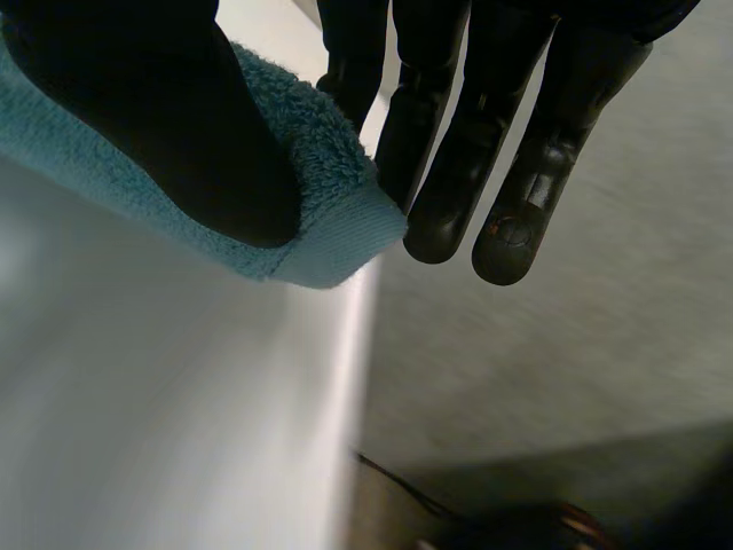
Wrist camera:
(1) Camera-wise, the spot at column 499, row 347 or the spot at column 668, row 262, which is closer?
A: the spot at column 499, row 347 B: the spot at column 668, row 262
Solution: B
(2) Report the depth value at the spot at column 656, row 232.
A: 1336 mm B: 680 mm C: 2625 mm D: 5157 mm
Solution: B
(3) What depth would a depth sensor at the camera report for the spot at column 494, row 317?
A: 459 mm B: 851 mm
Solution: B
